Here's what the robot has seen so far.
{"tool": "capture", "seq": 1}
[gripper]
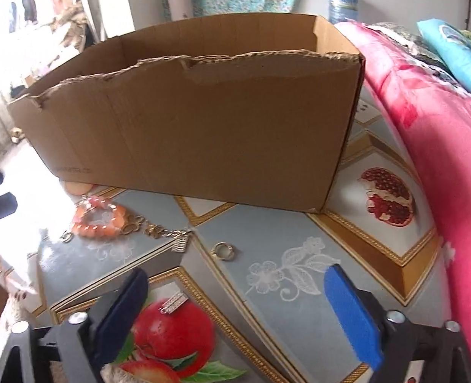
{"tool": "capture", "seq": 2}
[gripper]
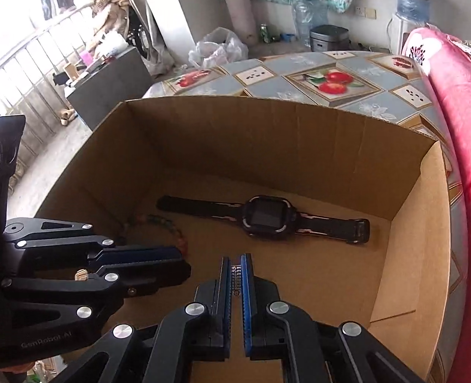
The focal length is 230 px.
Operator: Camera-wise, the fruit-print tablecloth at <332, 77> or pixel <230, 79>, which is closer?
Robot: The fruit-print tablecloth at <332, 77>.
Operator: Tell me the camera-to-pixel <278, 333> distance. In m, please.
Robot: 0.069 metres.
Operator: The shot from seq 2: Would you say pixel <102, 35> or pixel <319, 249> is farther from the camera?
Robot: Pixel <102, 35>.
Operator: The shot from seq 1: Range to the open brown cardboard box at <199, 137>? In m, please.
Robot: 0.132 metres.
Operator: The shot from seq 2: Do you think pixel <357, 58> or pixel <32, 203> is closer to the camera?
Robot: Pixel <357, 58>.
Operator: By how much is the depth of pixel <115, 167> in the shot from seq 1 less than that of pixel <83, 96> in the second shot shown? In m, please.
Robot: 0.972 metres.
